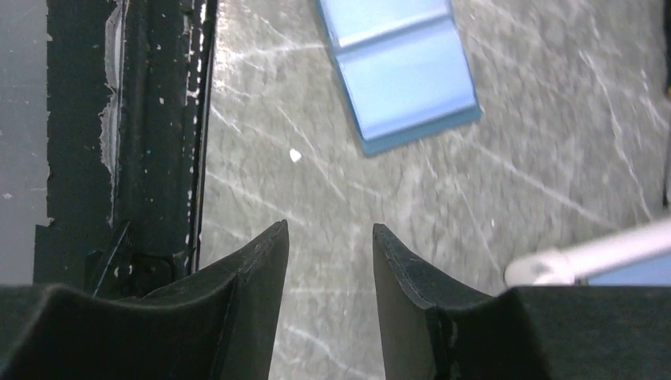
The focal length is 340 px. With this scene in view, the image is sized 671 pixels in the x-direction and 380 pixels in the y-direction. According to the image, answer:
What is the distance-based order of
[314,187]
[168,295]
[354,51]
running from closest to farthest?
[168,295], [354,51], [314,187]

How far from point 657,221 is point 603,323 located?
38.3 cm

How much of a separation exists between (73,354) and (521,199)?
0.32m

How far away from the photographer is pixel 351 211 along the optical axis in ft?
0.97

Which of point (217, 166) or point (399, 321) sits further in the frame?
point (217, 166)

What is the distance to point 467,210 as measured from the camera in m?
0.30

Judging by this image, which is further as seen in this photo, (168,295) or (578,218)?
(578,218)

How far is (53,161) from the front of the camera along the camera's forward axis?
272 mm

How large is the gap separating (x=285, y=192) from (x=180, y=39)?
147 mm

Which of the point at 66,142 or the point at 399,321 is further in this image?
the point at 66,142

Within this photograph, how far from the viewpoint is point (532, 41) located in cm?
28.4

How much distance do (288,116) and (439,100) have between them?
123mm

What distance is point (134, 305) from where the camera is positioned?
41 millimetres

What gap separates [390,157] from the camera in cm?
29.0

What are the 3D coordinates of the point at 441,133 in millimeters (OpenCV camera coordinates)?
(84, -46, 289)

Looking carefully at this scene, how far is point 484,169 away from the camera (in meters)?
0.30

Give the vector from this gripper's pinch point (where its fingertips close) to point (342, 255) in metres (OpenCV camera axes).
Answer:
(0.006, 0.039, 0.150)

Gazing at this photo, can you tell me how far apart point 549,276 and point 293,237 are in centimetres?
20.4

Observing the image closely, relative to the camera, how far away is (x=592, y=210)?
0.30 m

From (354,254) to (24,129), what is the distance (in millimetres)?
283

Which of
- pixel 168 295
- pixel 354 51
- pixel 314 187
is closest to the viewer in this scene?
pixel 168 295

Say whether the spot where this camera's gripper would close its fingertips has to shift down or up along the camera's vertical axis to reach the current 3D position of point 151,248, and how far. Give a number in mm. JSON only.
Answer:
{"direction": "down", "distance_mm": 32}

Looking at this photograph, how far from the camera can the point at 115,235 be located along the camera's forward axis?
281mm

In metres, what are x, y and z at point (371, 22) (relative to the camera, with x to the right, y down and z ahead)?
(0.023, -0.128, 0.264)

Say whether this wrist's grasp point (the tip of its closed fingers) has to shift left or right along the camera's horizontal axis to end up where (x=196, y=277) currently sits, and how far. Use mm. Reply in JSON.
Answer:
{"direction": "left", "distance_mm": 32}

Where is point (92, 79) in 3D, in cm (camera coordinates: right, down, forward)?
(-19.4, -8.5, 26.5)

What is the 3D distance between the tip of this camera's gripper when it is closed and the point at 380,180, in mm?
150
